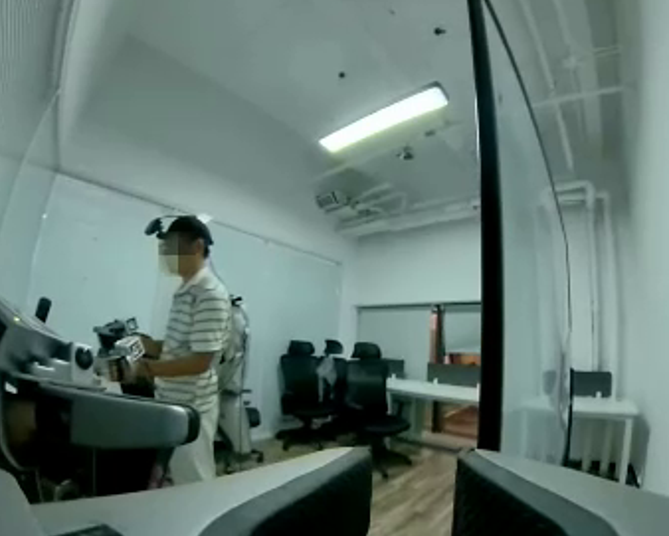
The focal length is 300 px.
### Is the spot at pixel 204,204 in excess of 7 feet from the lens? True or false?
True.

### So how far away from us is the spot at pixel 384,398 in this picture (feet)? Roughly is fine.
10 feet.

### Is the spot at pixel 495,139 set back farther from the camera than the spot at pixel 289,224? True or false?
False.

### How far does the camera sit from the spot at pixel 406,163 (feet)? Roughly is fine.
12 feet.

